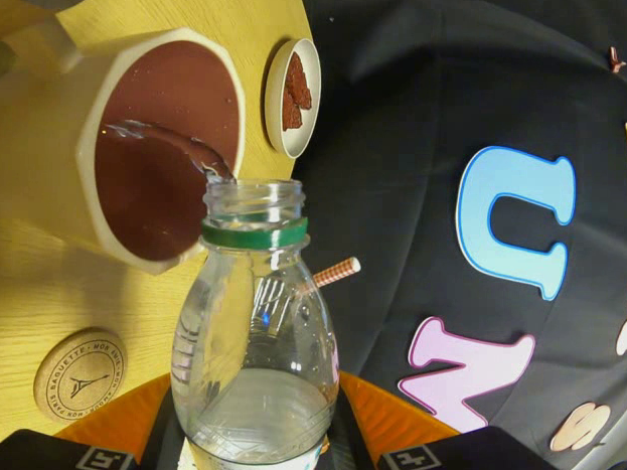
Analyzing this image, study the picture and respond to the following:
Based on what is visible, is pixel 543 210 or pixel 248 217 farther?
pixel 543 210

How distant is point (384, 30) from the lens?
2.323 ft

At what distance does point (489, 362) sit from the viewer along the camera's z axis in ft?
1.80

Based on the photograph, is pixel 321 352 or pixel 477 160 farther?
pixel 477 160

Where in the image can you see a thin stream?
[173, 141]

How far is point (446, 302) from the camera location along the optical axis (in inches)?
22.81

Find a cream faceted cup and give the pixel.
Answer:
(32,136)

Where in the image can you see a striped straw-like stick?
[336, 272]

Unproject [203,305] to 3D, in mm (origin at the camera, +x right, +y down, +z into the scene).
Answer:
(-33, 25, 96)

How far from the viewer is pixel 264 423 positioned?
9.1cm

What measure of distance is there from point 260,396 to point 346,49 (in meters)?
0.89

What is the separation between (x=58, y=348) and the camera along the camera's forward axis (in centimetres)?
18.6

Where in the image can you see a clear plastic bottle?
(254, 348)

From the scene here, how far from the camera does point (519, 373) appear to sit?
1.762 ft

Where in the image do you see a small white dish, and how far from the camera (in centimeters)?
[293, 98], 50.3 centimeters

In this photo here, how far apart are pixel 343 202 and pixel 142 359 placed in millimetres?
478

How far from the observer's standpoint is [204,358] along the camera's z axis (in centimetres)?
9.3

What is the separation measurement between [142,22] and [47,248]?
0.22 m

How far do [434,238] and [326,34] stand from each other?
66.7cm

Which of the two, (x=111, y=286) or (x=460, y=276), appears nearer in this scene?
(x=111, y=286)

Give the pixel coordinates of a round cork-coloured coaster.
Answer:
(80, 374)

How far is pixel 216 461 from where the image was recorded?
0.09 m

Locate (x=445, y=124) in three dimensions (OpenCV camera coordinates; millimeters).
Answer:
(300, -277, 655)
